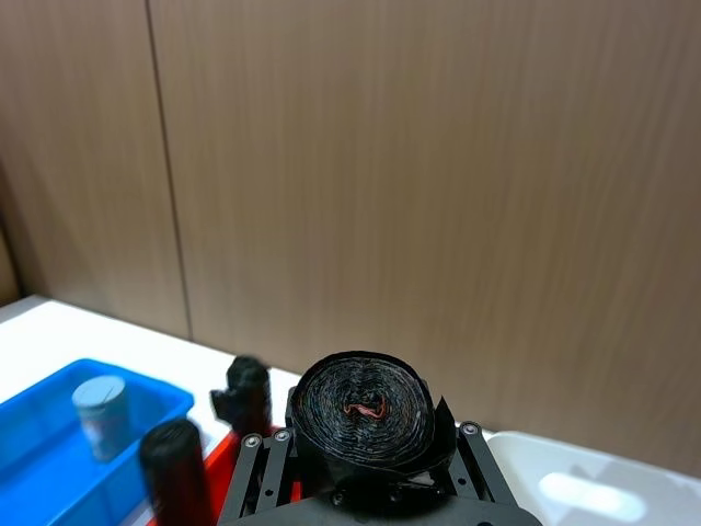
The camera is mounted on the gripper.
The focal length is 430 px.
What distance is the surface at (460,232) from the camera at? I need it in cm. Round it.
46
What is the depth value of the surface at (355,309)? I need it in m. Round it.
0.55
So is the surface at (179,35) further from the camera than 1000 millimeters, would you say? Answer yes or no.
No.
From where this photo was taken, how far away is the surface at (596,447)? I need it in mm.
486
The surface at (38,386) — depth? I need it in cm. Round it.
47
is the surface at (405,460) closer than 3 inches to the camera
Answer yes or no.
No.
